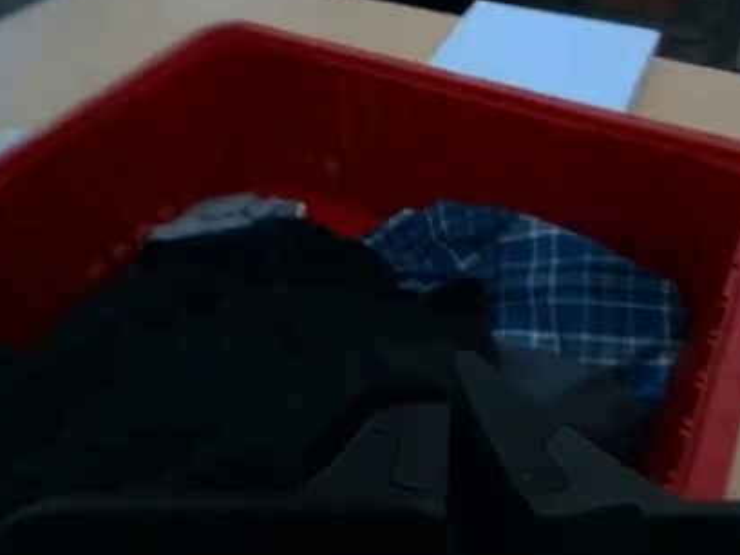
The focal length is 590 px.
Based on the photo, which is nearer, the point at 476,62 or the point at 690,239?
the point at 690,239

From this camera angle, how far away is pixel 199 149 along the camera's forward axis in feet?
2.10

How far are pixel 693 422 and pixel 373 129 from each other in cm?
40.2

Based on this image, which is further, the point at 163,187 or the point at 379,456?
the point at 163,187

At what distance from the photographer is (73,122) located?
51.1 cm

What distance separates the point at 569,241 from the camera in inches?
18.89

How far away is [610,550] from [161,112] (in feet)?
2.01

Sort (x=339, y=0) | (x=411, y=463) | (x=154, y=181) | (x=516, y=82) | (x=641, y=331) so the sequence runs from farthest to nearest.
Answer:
(x=339, y=0) → (x=516, y=82) → (x=154, y=181) → (x=641, y=331) → (x=411, y=463)

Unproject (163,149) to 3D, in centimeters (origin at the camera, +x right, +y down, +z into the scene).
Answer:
(-20.8, -13.0, 60.0)

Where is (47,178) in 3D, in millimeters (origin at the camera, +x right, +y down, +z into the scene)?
(-274, -85, 507)

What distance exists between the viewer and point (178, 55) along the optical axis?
1.919ft

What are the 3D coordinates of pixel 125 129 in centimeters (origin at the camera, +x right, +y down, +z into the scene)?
(-22.8, -13.9, 55.6)

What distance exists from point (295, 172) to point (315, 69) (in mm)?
143

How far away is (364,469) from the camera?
0.06m

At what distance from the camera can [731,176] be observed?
1.358ft

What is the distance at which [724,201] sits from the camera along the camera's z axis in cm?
42.5

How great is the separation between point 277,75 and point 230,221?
161 mm

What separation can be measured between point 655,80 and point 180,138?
2.141 feet

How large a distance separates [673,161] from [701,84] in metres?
0.47

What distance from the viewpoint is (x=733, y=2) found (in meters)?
1.88

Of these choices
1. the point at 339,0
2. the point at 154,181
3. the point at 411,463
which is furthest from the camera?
the point at 339,0

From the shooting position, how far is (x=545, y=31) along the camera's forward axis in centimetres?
86.3

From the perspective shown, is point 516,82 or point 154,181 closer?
point 154,181
